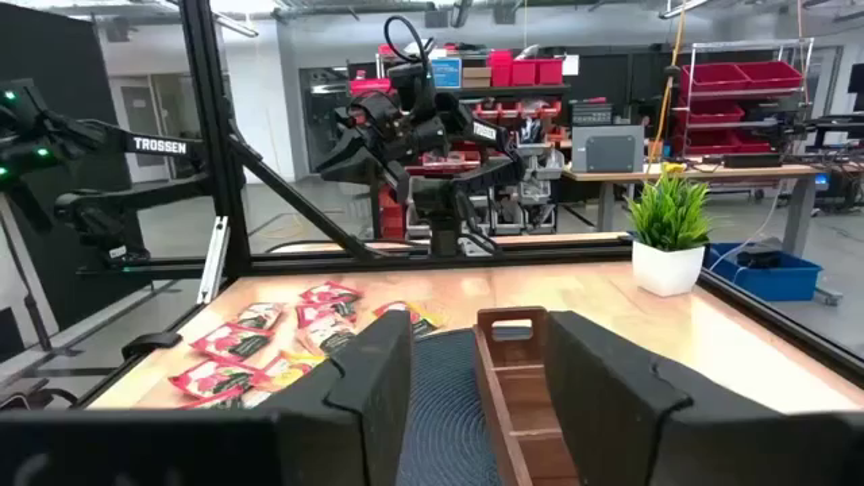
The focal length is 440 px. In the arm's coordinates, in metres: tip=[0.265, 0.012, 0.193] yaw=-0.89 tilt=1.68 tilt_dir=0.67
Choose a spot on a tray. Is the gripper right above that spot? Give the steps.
Tray: pixel (520, 385)
Spot straight below the gripper: below the image
Error right in the image ≈ 0.054 m
Error up in the image ≈ 0.223 m
Image right, in the arm's axes = (cos(yaw), sin(yaw)) = (cos(-0.89), sin(-0.89)) = (0.629, -0.777)
Image up, in the arm's axes = (-sin(yaw), cos(yaw)) = (0.777, 0.629)
Move = error right * image right + error up * image up = 0.054 * (0.629, -0.777) + 0.223 * (0.777, 0.629) = (0.207, 0.098) m
Target = tip + move = (0.265, 0.012) + (0.207, 0.098) = (0.472, 0.110) m
Distance to move = sqrt(0.207^2 + 0.098^2) = 0.229 m
Lined up (within 0.02 m)? 0.229 >= 0.02, so no
